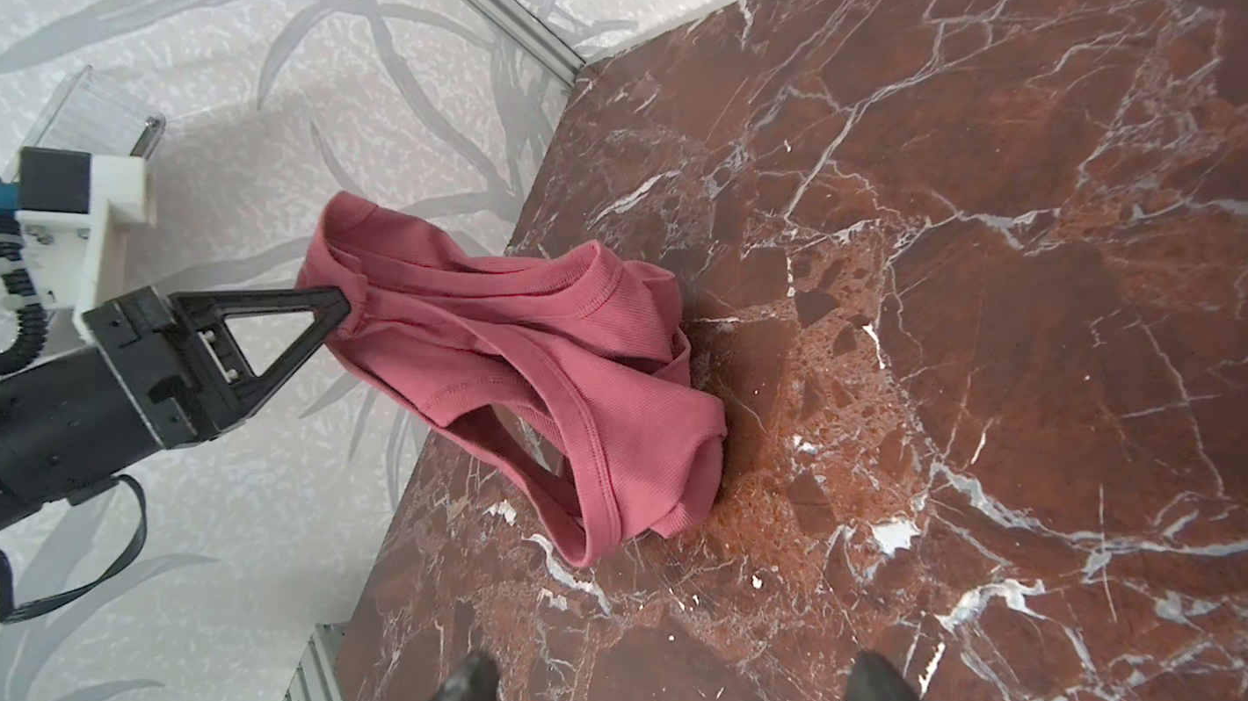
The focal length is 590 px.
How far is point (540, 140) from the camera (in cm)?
81.1
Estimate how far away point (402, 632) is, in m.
0.56
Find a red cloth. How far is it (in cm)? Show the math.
Pixel: (559, 340)
Edge pixels: (374, 203), (712, 500)
Size in pixels = √((712 - 374)² + (500 - 203)²) = 450 px
True size ≈ 26.6 cm
Depth = focal length × true size / size in pixels = 590 × 26.6 / 450 = 34.9 cm
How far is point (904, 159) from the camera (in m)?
0.34
